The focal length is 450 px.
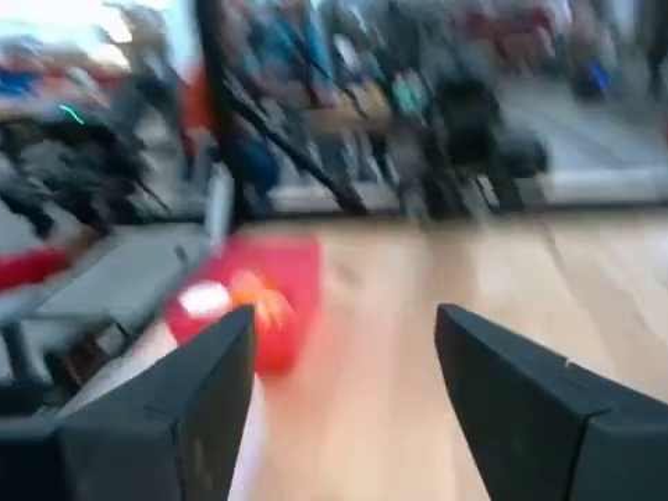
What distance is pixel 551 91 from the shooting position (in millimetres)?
4307

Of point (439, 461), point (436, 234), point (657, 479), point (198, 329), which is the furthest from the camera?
point (436, 234)

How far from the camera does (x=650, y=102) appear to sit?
4111 millimetres

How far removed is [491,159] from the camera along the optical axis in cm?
55.3

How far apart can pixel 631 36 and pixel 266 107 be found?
14.744ft

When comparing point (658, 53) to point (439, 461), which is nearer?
point (439, 461)

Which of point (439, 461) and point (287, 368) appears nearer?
point (439, 461)

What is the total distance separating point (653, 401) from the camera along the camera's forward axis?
64 millimetres

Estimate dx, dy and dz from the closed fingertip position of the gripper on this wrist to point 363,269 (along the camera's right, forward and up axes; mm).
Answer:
(34, 505, -7)

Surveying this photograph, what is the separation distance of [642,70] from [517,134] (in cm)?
455.5

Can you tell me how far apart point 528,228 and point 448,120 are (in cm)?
23.4

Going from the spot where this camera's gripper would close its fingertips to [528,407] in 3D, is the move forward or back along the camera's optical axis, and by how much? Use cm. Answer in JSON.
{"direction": "back", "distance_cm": 3.9}

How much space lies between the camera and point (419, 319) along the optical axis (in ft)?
1.616

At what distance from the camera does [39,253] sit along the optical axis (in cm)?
78.4

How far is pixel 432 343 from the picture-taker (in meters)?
0.451

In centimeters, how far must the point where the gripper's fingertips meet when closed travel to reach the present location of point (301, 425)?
28.4

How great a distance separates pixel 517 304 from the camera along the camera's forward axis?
503 mm

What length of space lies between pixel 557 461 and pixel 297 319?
14.47 inches

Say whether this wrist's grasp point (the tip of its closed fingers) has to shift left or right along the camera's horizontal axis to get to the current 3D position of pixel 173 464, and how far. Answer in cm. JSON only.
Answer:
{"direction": "left", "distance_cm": 2.6}

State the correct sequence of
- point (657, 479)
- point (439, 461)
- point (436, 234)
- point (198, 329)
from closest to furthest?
point (657, 479) → point (439, 461) → point (198, 329) → point (436, 234)

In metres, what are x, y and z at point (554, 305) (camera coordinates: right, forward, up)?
(0.237, 0.494, -0.059)

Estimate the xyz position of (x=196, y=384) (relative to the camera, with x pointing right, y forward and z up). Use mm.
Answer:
(-21, 66, -20)

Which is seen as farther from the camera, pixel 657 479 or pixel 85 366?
pixel 85 366

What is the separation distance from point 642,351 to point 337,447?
11.45 inches

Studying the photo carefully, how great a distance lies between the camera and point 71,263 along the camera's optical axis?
78.4cm

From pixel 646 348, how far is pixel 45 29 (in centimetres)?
387.2

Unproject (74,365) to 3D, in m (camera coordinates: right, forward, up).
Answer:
(-0.250, 0.415, -0.110)
